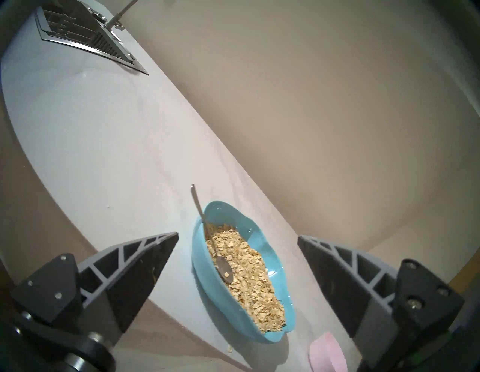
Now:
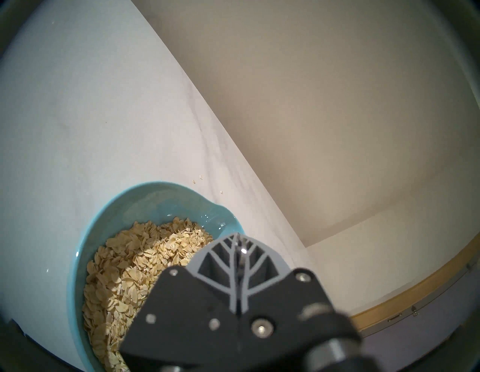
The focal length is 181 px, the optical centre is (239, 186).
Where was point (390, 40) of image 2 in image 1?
[378, 76]
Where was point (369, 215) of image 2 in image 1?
[386, 236]
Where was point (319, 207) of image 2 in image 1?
[336, 233]
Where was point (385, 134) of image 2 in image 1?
[386, 160]
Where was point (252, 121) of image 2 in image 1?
[266, 162]
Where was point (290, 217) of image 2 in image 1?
hidden
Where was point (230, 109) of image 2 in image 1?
[248, 153]
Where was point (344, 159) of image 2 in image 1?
[352, 186]
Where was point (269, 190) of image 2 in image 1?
[287, 220]
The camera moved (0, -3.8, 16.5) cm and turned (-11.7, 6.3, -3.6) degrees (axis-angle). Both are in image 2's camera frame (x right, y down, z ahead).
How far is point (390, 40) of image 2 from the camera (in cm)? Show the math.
In image 1: (378, 76)
Lens distortion: too large to triangulate
Depth ≈ 66.8 cm
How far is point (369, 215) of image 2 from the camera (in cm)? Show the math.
In image 1: (386, 236)
Lens distortion: too large to triangulate
Depth ≈ 127.0 cm
